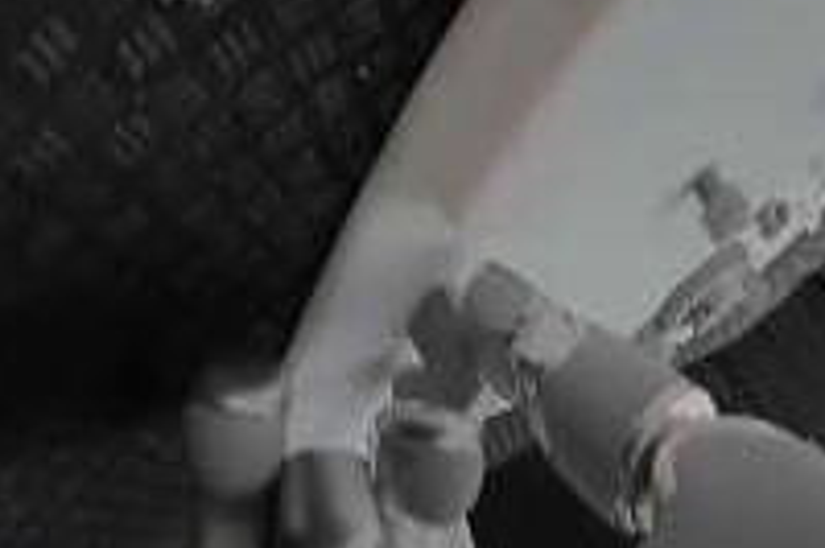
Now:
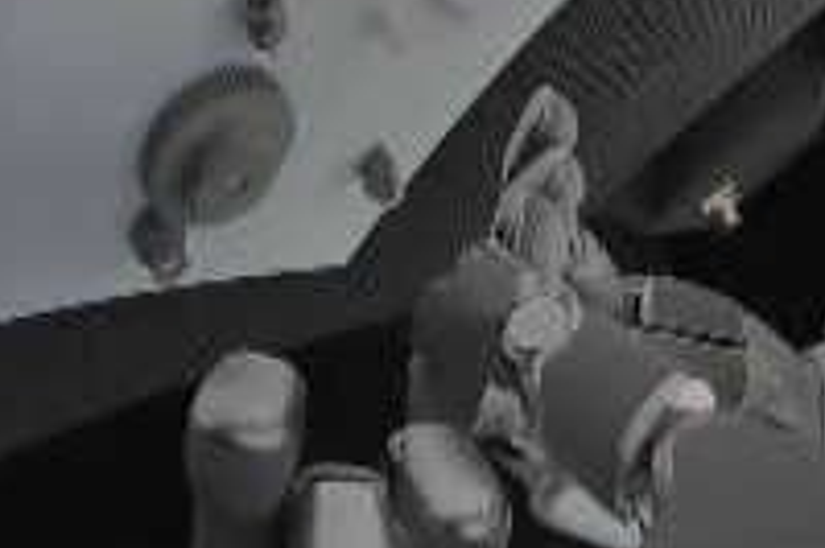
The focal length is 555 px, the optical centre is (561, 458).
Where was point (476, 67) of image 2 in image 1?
[815, 212]
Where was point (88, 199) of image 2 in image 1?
[634, 317]
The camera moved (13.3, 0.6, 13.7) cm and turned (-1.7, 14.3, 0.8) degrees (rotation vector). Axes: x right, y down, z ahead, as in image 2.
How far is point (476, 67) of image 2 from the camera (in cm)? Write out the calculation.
Same point in image 1: (815, 212)
Lens distortion: too large to triangulate
Depth by eye ≈ 26.4 cm
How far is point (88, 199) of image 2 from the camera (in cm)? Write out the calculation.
Same point in image 1: (634, 317)
Lens distortion: too large to triangulate
Depth by eye ≈ 14.5 cm
